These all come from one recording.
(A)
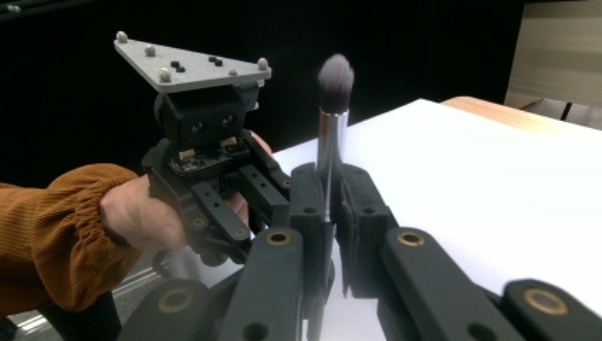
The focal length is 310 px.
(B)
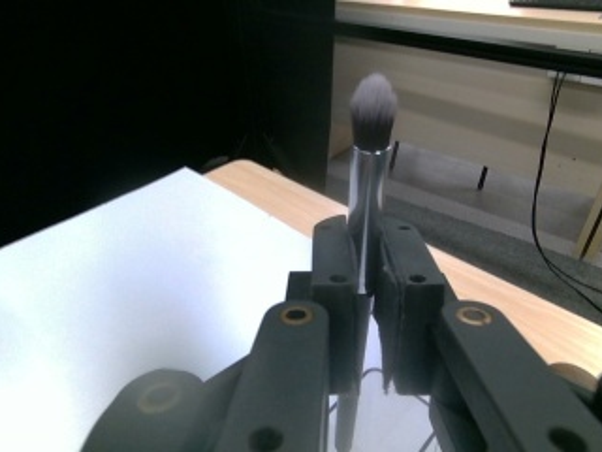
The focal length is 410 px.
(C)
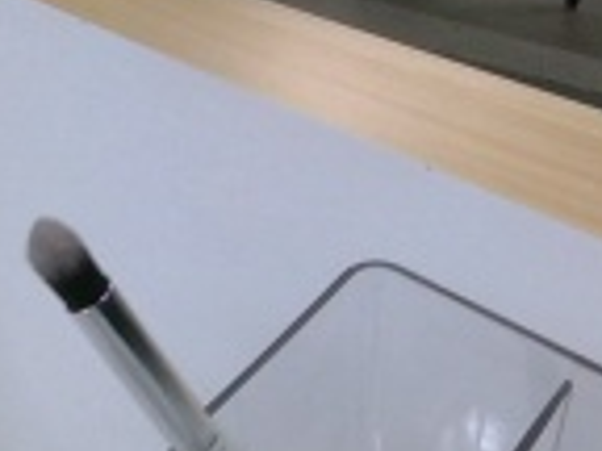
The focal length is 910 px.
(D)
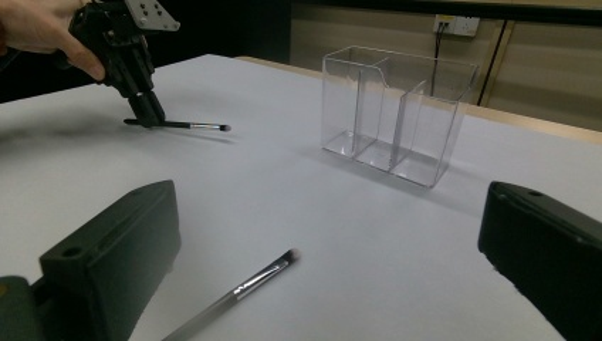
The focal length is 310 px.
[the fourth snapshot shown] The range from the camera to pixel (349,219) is 9.9 in.
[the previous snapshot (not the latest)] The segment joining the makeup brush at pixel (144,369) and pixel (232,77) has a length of 12.9 in.
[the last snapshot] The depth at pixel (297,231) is 9.5 in.
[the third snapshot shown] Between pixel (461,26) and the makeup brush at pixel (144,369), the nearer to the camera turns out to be the makeup brush at pixel (144,369).
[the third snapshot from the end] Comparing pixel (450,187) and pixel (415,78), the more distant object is pixel (450,187).
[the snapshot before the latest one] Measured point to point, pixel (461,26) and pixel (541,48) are 6.0 in apart.
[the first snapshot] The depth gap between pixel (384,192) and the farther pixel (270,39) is 18.8 in.
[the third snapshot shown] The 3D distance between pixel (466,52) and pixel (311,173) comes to 54.3 in.
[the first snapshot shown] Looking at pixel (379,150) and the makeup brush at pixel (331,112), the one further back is pixel (379,150).
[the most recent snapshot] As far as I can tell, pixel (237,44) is 49.1 in from the camera.
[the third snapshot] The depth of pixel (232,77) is 17.6 in.
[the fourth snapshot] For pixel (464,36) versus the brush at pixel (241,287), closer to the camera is the brush at pixel (241,287).
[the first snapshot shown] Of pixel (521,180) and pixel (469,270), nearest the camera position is pixel (469,270).
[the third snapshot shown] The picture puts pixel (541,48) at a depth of 66.3 in.
